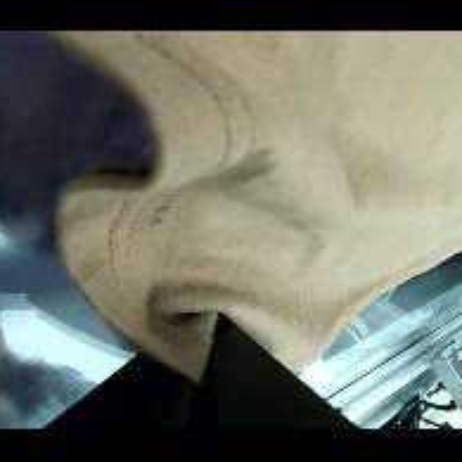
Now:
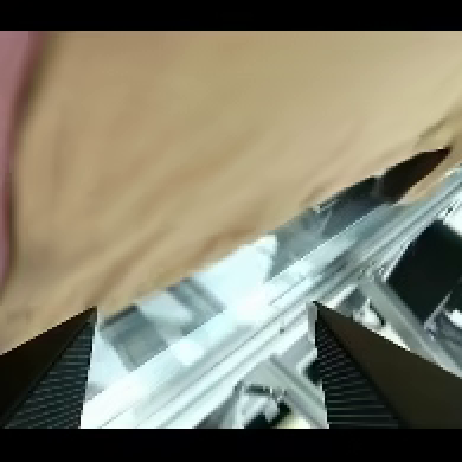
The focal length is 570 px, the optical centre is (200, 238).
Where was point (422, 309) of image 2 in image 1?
out of view
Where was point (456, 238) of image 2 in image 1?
out of view
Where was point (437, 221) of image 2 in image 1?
out of view
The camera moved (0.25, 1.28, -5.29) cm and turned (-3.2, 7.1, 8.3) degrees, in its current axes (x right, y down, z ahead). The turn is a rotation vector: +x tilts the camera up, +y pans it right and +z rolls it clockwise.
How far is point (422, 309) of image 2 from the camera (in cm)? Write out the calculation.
Same point in image 1: out of view, so can't triangulate
Estimated depth ≈ 71.2 cm
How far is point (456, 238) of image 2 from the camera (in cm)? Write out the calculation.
Same point in image 1: out of view, so can't triangulate
Estimated depth ≈ 70.3 cm
